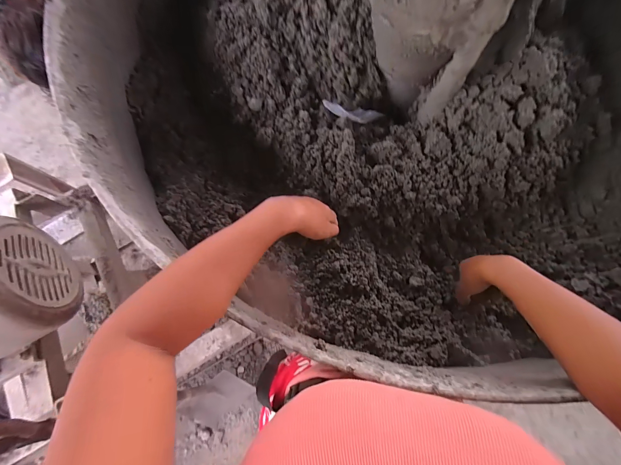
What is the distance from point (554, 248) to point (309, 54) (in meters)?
0.646

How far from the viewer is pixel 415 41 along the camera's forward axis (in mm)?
549

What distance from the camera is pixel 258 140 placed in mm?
632

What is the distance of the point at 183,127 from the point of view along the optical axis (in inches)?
27.30

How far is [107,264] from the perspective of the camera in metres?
0.893

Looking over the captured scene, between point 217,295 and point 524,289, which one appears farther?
point 524,289

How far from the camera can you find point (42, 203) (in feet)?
2.855

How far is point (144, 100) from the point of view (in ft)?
2.299

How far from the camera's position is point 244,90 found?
2.095 feet

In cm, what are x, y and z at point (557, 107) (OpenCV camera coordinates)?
(48.1, -24.4, 58.3)

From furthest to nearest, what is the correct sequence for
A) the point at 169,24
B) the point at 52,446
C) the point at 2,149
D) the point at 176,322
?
the point at 2,149
the point at 169,24
the point at 176,322
the point at 52,446

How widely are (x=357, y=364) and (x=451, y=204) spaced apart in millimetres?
389

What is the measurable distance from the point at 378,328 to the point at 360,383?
0.776 feet

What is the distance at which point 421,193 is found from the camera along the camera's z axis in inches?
23.11

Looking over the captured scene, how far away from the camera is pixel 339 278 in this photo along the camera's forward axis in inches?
22.79

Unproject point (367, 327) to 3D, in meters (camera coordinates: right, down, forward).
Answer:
(0.102, 0.169, 0.530)

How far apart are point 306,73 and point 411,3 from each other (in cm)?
26.2

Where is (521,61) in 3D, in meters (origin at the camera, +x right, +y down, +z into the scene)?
(0.418, -0.339, 0.591)

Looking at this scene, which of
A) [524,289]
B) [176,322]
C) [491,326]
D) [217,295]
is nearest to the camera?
[176,322]

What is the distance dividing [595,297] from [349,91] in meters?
0.600

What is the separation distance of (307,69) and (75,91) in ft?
1.440

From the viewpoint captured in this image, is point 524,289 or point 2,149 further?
point 2,149

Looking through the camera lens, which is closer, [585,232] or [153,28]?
[585,232]
